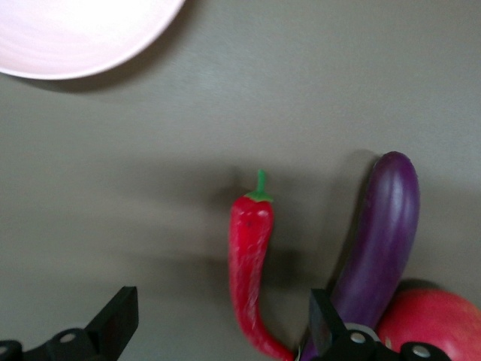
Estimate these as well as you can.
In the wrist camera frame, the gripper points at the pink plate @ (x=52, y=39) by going up.
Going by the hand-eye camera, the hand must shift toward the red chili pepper up.
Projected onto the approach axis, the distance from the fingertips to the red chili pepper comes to 4 centimetres.
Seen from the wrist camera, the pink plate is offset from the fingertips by 11 centimetres to the left.
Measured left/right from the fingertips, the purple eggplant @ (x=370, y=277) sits 10 centimetres to the right.
